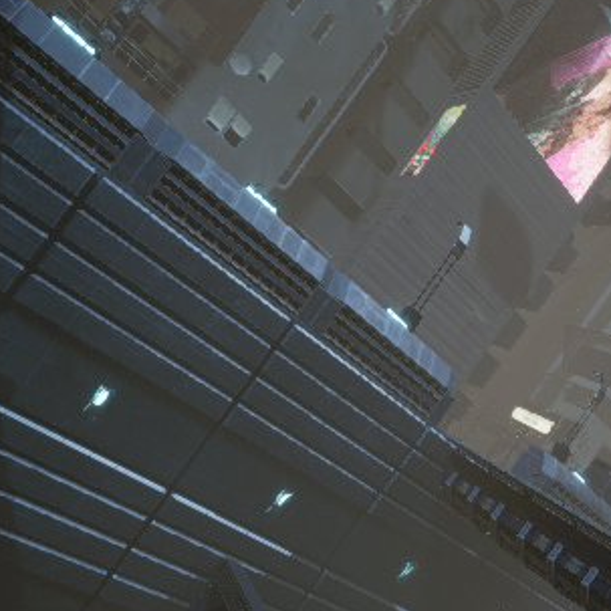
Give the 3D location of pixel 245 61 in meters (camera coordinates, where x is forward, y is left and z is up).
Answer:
(30.15, 2.22, 9.88)

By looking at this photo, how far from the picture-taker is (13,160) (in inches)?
643

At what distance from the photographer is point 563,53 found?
55909 millimetres

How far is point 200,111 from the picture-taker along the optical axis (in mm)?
29880

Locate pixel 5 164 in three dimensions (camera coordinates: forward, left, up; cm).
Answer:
(1621, 645, 288)

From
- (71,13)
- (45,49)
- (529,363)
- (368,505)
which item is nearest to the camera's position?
(45,49)

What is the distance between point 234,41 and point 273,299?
16.6 m

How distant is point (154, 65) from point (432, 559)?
22.4 metres

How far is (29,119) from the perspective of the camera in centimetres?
1633

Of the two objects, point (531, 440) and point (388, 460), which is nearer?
point (388, 460)

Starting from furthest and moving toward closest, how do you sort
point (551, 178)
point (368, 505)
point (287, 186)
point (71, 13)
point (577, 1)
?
point (577, 1), point (551, 178), point (287, 186), point (71, 13), point (368, 505)

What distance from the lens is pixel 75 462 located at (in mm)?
17490

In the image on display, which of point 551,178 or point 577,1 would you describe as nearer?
point 551,178

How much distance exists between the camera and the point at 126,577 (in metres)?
18.5

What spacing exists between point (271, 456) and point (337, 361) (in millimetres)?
3510

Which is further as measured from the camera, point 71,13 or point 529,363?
point 529,363

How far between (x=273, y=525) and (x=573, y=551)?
9.21 meters

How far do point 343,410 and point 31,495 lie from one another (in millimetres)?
8806

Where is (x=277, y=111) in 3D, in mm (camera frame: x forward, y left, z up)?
(30936, 943, 8177)

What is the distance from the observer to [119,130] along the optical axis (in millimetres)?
17513

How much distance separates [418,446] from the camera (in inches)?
830

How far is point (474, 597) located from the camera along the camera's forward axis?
2333 centimetres

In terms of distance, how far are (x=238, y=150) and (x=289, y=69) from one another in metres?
4.14
